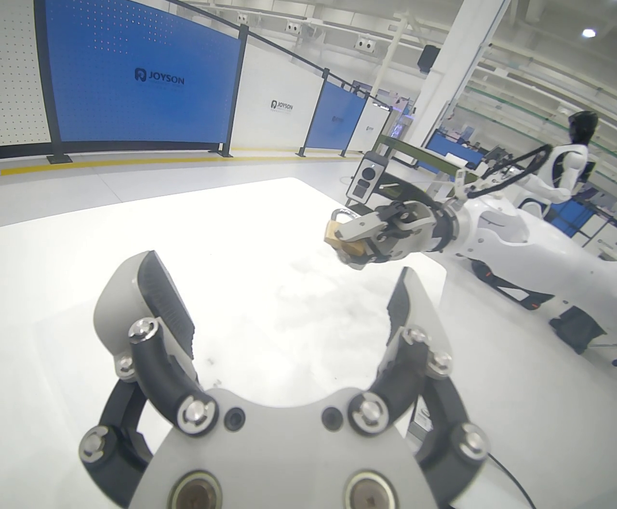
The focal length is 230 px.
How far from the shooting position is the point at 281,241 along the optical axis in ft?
1.643

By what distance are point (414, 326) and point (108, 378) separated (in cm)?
27.9

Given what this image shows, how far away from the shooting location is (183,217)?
0.451 metres

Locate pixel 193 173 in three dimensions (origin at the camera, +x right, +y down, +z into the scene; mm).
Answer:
(-850, -720, 1962)

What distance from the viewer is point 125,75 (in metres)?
1.478

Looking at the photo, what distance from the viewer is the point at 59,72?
1.204m

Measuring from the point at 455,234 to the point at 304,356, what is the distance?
0.253 metres

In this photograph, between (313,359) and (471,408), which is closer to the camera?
(313,359)

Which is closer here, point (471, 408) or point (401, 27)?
point (471, 408)

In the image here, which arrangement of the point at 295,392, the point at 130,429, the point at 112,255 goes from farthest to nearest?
the point at 112,255 → the point at 295,392 → the point at 130,429

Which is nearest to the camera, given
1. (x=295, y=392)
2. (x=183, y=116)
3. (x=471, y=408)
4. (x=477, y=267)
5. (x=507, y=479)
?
(x=295, y=392)

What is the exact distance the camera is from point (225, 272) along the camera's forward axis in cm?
38.1

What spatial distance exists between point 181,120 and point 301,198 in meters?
1.883

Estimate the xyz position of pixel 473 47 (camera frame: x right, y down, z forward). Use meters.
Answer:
(2.831, -3.260, 3.239)

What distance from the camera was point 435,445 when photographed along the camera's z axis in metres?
0.065

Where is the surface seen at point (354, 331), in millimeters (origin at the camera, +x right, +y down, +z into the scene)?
(101, 121, 372)

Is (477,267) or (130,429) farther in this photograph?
(477,267)

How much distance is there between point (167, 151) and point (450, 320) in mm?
2688

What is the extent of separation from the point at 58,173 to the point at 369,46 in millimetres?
5195

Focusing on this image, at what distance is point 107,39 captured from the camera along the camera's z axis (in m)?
1.280

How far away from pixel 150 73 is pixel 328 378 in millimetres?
2240

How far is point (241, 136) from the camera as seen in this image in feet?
8.359

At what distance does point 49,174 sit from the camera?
133.7 centimetres
